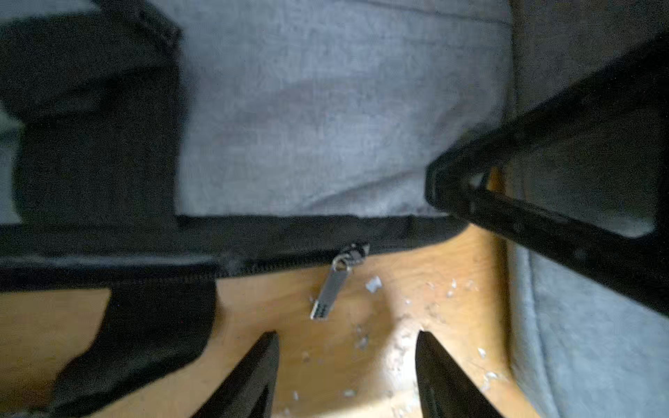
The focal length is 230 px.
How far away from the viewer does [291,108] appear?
0.268 feet

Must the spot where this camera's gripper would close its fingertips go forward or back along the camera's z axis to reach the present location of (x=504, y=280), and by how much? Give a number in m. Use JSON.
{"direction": "forward", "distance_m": 0.023}

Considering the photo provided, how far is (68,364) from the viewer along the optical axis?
0.261 feet

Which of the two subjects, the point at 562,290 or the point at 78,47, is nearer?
the point at 78,47

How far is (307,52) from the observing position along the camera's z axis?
8.1 cm

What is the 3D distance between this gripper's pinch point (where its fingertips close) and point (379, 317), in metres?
0.022

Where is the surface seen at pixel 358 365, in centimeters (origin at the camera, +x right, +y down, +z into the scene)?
(1.0, 6.5, 10.2)

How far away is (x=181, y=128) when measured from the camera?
77 millimetres

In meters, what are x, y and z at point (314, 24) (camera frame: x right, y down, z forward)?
(-0.007, -0.059, 0.080)

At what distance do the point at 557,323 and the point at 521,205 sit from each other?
0.203 feet

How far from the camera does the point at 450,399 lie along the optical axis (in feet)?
0.208

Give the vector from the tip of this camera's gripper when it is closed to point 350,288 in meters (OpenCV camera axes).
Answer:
(0.006, -0.017, 0.007)

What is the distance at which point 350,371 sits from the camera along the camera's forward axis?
10.1cm

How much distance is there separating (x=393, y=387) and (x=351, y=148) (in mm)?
99

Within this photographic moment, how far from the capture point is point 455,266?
113 mm

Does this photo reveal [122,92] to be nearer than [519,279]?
Yes

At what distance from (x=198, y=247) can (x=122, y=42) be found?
0.208 ft

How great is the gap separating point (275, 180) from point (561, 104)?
0.276ft

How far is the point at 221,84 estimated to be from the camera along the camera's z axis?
7.8 centimetres

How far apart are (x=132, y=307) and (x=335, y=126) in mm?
95

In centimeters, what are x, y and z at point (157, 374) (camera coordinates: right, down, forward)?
(-6.4, 5.6, 8.4)

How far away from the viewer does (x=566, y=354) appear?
9.3 cm

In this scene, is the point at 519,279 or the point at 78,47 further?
the point at 519,279

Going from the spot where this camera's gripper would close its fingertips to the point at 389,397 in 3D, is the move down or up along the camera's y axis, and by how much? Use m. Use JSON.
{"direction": "down", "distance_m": 0.029}
